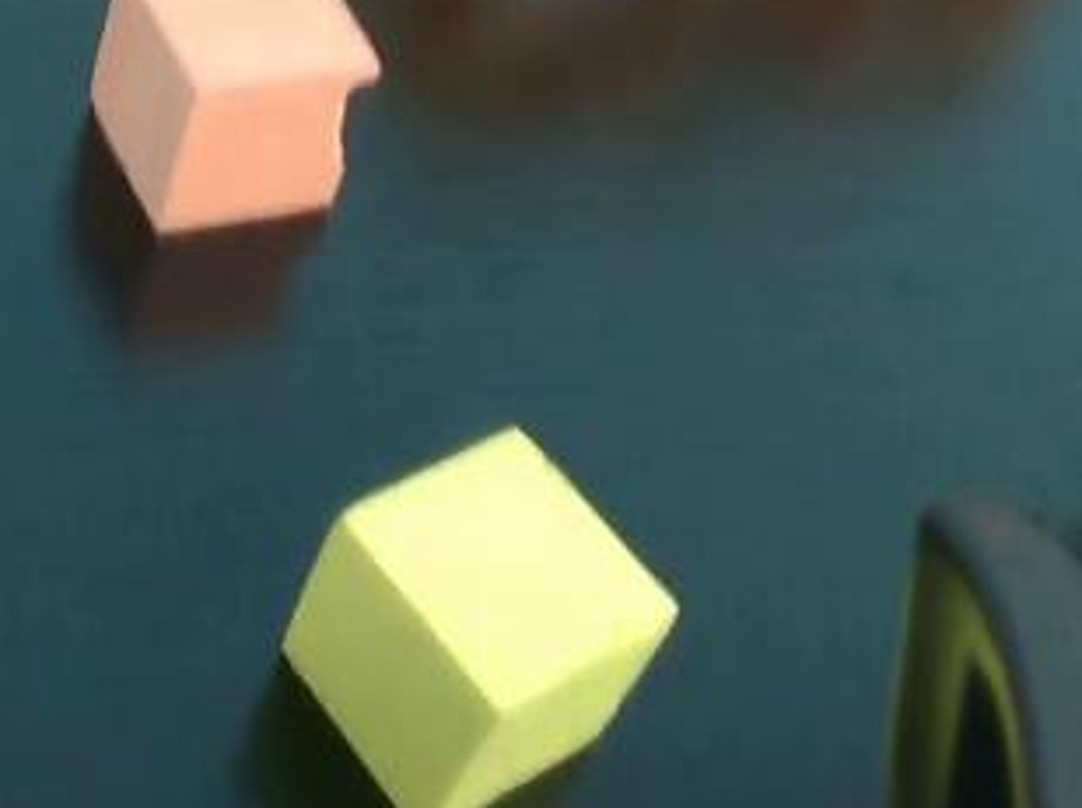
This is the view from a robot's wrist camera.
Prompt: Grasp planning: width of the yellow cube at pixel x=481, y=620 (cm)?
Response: 5.0

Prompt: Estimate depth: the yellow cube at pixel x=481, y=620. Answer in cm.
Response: 29.5

